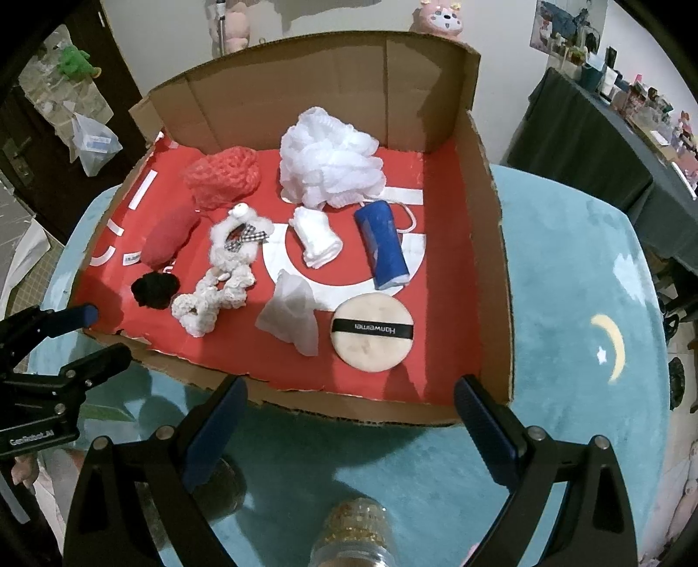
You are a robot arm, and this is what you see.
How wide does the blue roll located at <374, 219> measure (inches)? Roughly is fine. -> 1 in
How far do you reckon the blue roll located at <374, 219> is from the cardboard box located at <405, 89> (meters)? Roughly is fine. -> 0.14 m
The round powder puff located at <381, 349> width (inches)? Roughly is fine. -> 2 in
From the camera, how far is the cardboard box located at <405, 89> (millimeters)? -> 185 mm
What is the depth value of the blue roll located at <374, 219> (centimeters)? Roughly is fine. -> 20 cm
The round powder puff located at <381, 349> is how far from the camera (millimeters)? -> 166 mm
